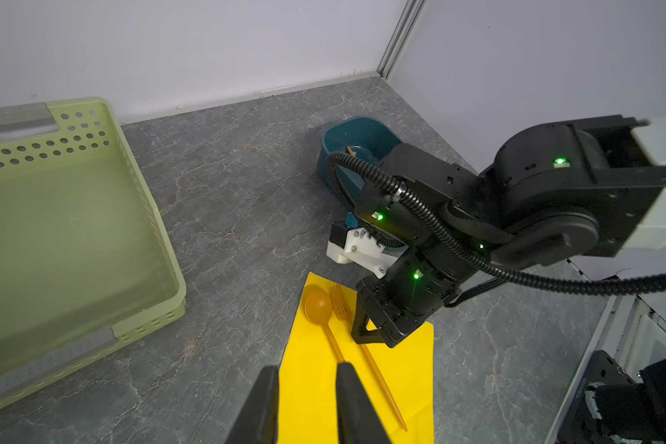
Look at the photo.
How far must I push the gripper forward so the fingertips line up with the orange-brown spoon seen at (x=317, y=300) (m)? 0.214 meters
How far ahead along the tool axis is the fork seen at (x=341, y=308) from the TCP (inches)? 8.9 inches
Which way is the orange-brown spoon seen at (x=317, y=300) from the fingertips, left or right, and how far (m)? Right: 0.023 meters
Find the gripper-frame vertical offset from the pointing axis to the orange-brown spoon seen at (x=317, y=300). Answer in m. Down: 0.147 meters
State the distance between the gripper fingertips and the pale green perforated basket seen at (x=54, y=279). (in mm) 355 millimeters
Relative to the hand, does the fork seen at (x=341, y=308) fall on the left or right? Right
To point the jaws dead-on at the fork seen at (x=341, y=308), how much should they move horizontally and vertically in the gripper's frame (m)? Right: 0.058 meters, down: 0.171 meters
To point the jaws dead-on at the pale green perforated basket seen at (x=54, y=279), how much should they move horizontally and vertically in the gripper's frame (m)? Left: 0.283 meters, down: 0.095 meters
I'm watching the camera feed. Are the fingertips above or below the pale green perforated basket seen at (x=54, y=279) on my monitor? Below
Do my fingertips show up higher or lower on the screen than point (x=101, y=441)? Higher
